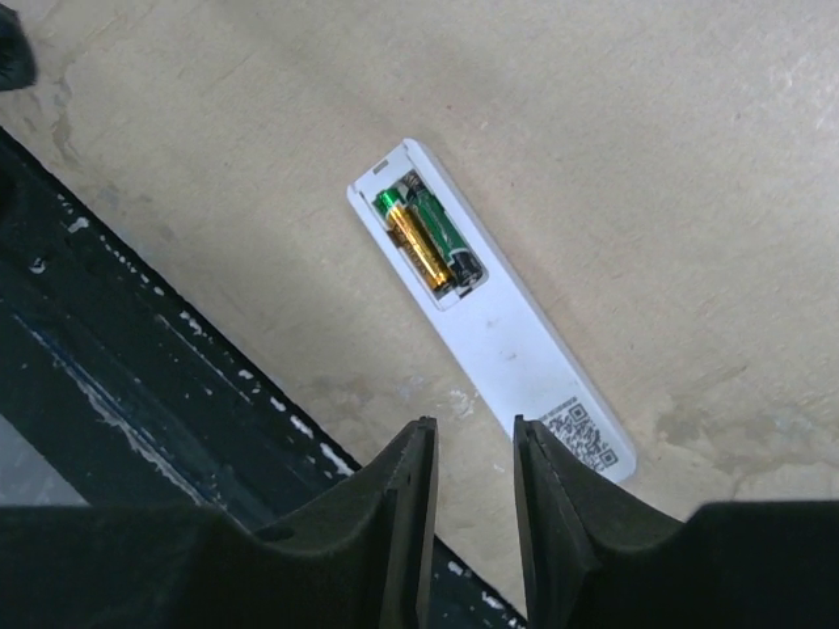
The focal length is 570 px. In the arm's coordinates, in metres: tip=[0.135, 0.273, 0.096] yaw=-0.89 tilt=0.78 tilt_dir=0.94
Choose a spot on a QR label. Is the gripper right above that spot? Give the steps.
QR label: at (568, 419)
Where the gripper would land: (519, 382)
Error right in the image ≈ 0.018 m
Error up in the image ≈ -0.013 m
Image right, in the arm's axes = (cos(yaw), sin(yaw)) = (cos(-0.89), sin(-0.89)) = (0.629, -0.777)
Image up, in the arm's axes = (-sin(yaw), cos(yaw)) = (0.777, 0.629)
Move = error right * image right + error up * image up = 0.018 * (0.629, -0.777) + (-0.013) * (0.777, 0.629) = (0.001, -0.022) m
New position = tip + move = (0.135, 0.273) + (0.001, -0.022) = (0.136, 0.251) m
Distance to move = sqrt(0.001^2 + (-0.022)^2) = 0.022 m
Lined up (within 0.02 m)? 0.022 >= 0.02, so no
